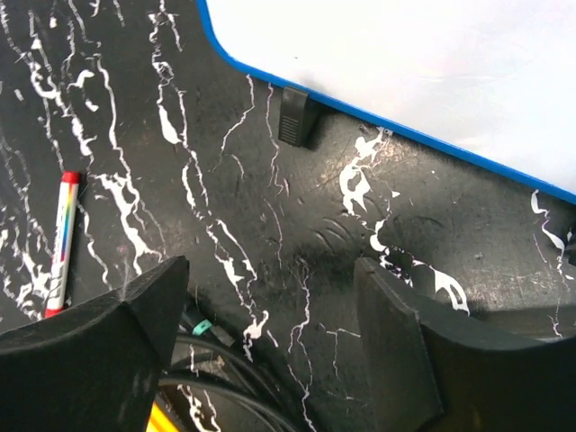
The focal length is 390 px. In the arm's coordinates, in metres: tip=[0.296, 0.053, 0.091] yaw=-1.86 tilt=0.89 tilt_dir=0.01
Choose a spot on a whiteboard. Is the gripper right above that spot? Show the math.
Whiteboard: at (519, 83)
Spot straight below the gripper: (320, 245)
Offset right in the image ~ 0.092 m
Offset up in the image ~ 0.071 m
Image right, in the arm's axes = (cos(yaw), sin(yaw)) = (cos(-1.86), sin(-1.86)) = (-0.285, -0.958)
Image up, in the arm's axes = (-sin(yaw), cos(yaw)) = (0.958, -0.285)
Move = offset right * image right + offset up * image up = 0.092 * (-0.285, -0.958) + 0.071 * (0.958, -0.285) = (0.042, -0.108) m
Goal = tip + move = (0.296, 0.053) + (0.042, -0.108) = (0.338, -0.055) m
Length of the move = sqrt(0.042**2 + (-0.108)**2) = 0.116 m
Lined up (within 0.02 m)? 0.116 >= 0.02, so no
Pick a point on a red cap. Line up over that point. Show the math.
Red cap: at (69, 175)
Spot straight below the gripper: (320, 245)
Offset right in the image ~ -0.175 m
Offset up in the image ~ 0.045 m
Image right, in the arm's axes = (cos(yaw), sin(yaw)) = (cos(-1.86), sin(-1.86)) = (-0.285, -0.958)
Image up, in the arm's axes = (-sin(yaw), cos(yaw)) = (0.958, -0.285)
Move = offset right * image right + offset up * image up = -0.175 * (-0.285, -0.958) + 0.045 * (0.958, -0.285) = (0.093, 0.155) m
Goal = tip + move = (0.296, 0.053) + (0.093, 0.155) = (0.389, 0.208) m
Length of the move = sqrt(0.093**2 + 0.155**2) = 0.181 m
Lined up before moving (within 0.02 m)? 0.181 >= 0.02, so no
